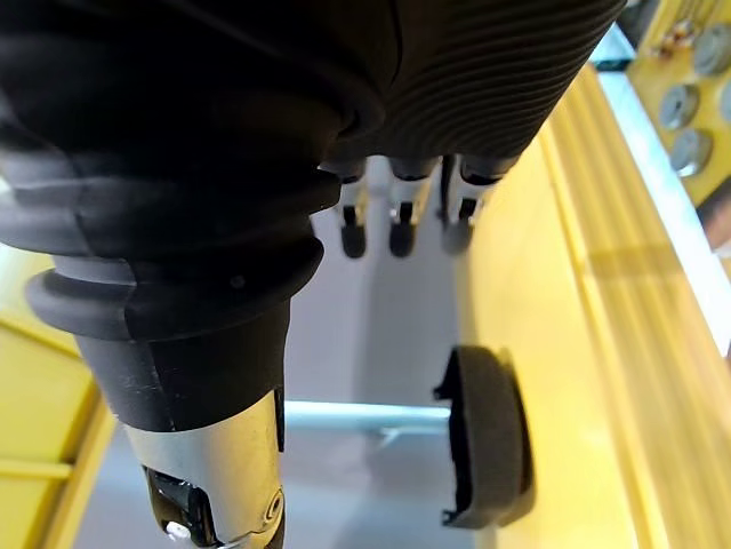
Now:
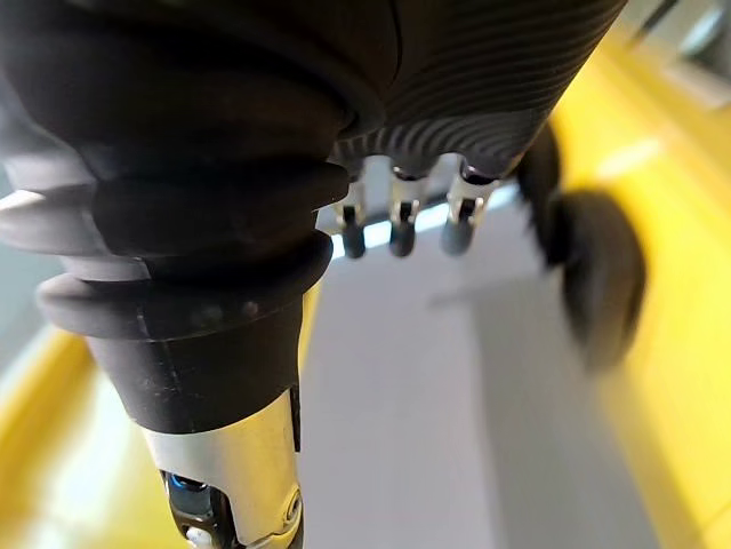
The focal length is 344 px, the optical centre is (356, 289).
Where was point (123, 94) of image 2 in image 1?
on the gripper
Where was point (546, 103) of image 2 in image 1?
on the gripper
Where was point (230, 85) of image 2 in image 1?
on the gripper
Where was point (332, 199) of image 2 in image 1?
on the gripper
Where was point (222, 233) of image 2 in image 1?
on the gripper
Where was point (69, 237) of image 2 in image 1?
on the gripper
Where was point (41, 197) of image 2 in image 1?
on the gripper
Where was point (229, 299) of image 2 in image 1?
on the gripper
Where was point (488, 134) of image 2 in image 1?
on the gripper
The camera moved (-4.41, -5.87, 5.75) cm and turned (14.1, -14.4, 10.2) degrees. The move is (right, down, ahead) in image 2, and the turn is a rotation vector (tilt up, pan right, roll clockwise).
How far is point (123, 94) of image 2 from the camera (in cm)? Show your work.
In image 1: it moves with the camera, so can't triangulate
Estimated depth ≈ 3.9 cm
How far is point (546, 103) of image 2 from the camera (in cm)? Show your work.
In image 1: it moves with the camera, so can't triangulate
Estimated depth ≈ 8.2 cm
